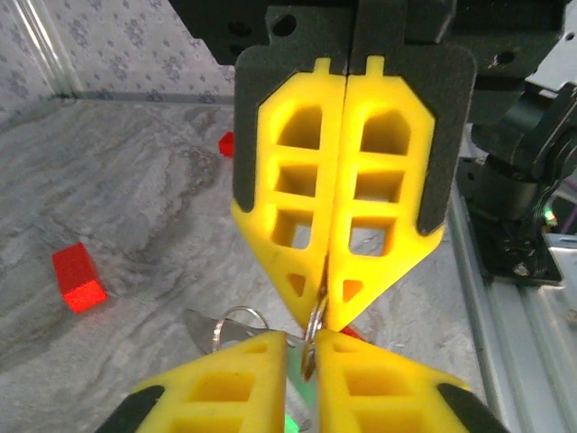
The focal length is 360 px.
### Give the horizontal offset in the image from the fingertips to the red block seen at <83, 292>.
My estimate is 19 centimeters left.

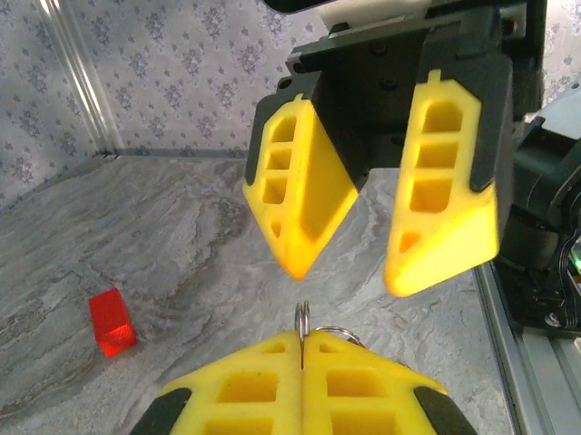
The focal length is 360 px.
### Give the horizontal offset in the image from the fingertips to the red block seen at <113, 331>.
My estimate is 17 centimeters left.

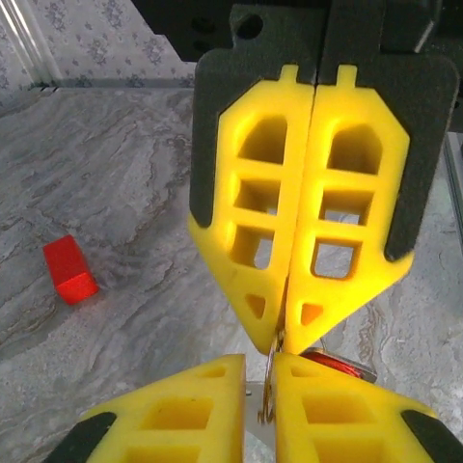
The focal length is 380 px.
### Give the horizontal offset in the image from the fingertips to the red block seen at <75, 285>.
My estimate is 16 centimeters left.

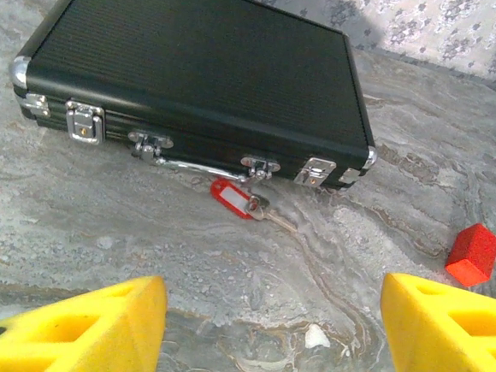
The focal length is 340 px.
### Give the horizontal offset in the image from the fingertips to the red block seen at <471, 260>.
My estimate is 20 centimeters right.

